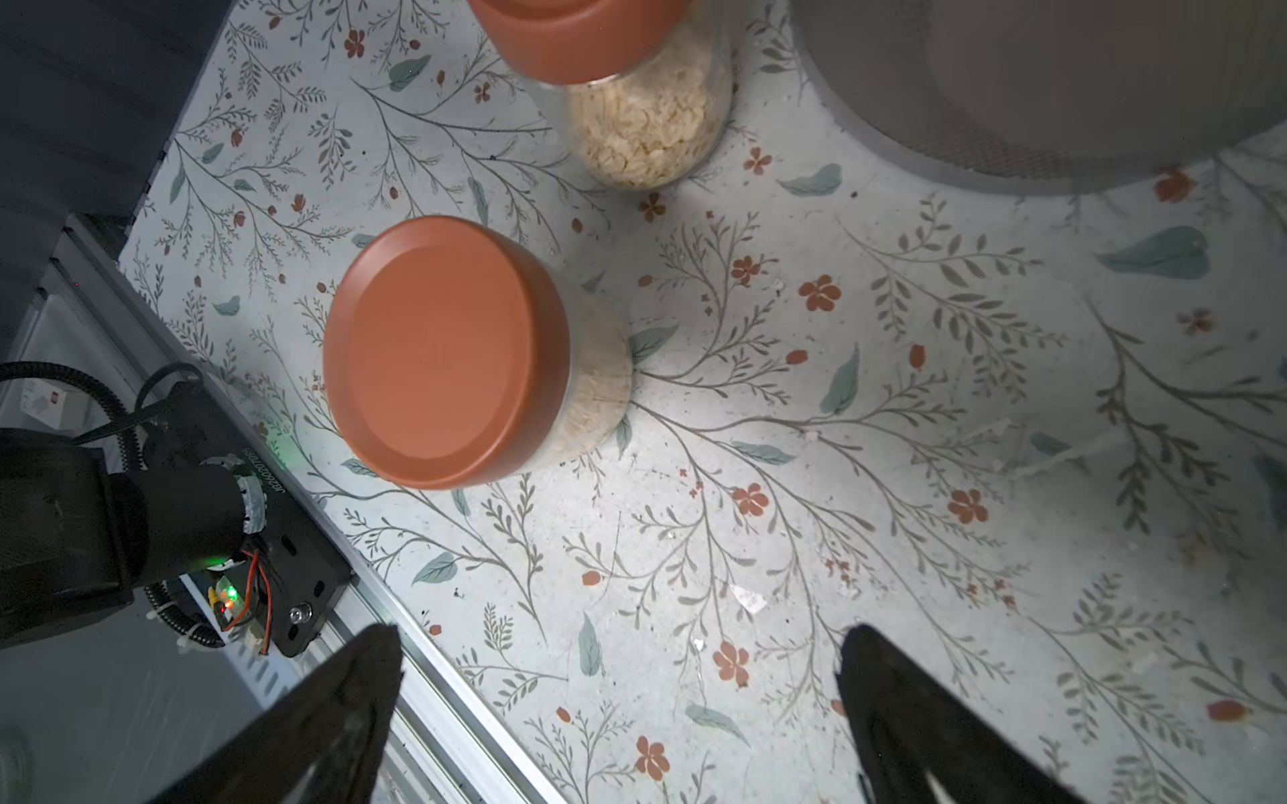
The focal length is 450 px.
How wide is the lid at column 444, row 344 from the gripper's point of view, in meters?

0.082 m

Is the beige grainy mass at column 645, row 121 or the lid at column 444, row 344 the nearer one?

the lid

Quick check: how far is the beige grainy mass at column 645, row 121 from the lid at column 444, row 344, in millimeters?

124 mm

